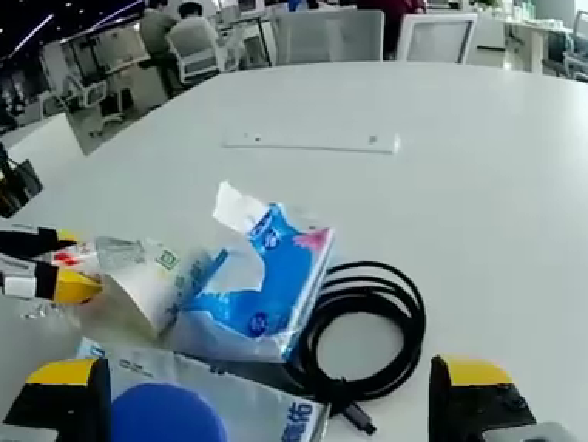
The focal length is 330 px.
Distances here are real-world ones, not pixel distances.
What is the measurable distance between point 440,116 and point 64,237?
0.608 m

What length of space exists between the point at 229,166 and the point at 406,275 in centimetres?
34.3

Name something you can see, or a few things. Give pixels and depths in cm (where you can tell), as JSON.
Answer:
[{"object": "tissue pack", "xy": [258, 280], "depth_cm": 20.6}, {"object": "coiled black cable", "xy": [358, 326]}, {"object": "cup", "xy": [145, 285], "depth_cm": 23.9}]

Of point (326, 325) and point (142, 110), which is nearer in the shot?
point (326, 325)

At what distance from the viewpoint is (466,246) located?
290 mm

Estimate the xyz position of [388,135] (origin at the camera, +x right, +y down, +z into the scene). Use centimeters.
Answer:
(15.4, -13.7, 50.1)

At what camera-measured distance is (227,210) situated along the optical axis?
260 mm

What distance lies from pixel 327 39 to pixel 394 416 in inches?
46.86

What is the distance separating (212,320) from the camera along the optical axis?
20.5 centimetres

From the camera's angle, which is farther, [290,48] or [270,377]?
[290,48]

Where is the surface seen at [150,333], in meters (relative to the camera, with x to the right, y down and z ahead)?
(-0.131, 0.105, 0.269)

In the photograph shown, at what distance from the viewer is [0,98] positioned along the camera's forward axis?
3.289 meters

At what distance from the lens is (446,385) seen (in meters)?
0.080

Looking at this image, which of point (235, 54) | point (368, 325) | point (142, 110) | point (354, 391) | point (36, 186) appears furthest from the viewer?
point (142, 110)

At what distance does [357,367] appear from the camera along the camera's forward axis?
21.9 cm

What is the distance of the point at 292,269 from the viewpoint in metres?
0.252

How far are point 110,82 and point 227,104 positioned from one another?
14.578ft

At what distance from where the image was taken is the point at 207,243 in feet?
1.190
